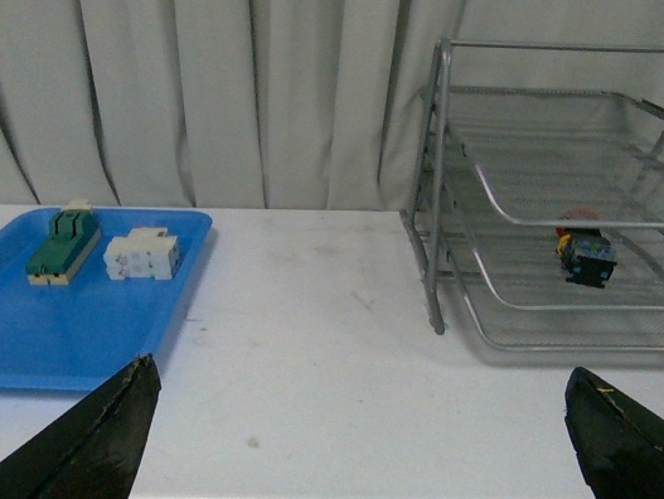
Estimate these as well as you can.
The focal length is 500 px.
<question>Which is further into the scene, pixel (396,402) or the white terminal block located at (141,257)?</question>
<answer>The white terminal block located at (141,257)</answer>
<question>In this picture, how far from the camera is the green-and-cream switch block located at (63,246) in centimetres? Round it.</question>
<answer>58 cm</answer>
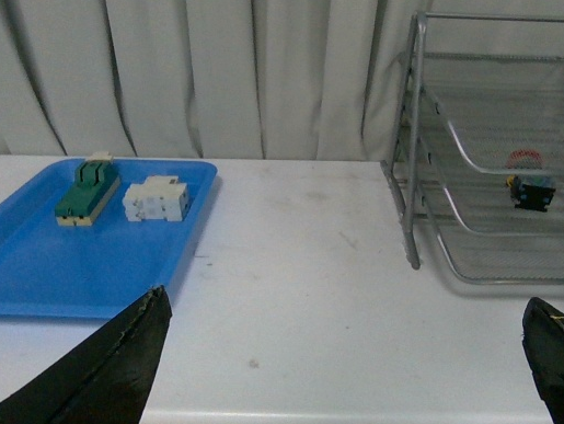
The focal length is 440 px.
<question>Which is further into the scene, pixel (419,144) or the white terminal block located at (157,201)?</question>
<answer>The white terminal block located at (157,201)</answer>
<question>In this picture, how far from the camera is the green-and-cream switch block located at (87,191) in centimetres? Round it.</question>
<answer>60 cm</answer>
